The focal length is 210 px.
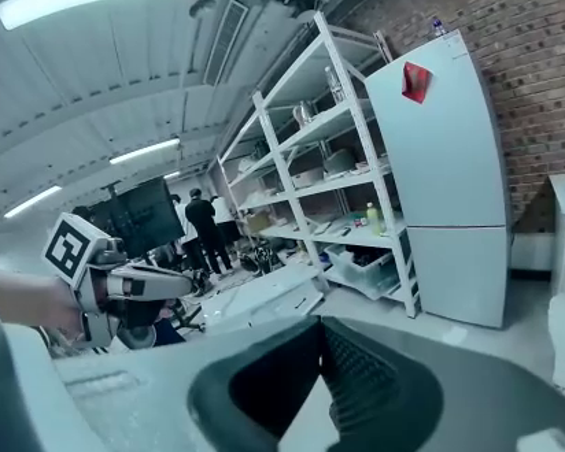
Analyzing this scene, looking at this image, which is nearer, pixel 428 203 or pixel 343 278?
pixel 428 203

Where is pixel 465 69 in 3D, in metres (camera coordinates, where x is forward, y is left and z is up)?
(0.483, -0.688, 0.618)

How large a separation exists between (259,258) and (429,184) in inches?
93.25

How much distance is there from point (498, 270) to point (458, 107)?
79.1cm

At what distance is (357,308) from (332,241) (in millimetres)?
615

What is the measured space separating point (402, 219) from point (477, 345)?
95.7 cm

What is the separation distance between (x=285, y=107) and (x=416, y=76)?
4.848ft

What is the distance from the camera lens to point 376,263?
1241 millimetres

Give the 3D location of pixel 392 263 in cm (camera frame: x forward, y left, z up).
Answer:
(128.9, -75.7, -27.0)

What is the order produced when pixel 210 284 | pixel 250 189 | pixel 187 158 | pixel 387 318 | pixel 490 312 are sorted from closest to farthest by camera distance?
pixel 490 312, pixel 387 318, pixel 210 284, pixel 250 189, pixel 187 158

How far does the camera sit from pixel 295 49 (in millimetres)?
1850

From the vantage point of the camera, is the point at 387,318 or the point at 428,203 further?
the point at 387,318

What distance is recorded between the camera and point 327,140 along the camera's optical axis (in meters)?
2.04

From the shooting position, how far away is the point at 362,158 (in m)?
1.80

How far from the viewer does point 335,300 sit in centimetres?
182.8

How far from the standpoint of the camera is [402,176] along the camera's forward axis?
94.6cm

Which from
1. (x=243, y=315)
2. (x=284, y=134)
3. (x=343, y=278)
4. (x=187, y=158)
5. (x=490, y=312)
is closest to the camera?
(x=490, y=312)

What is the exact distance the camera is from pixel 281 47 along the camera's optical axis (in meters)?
1.83

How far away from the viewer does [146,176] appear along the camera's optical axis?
16.927ft

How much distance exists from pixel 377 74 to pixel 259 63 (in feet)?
6.13

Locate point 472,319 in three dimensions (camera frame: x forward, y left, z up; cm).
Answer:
(85.5, -109.4, -58.1)

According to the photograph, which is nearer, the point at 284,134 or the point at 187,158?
the point at 284,134

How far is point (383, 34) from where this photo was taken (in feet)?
3.66
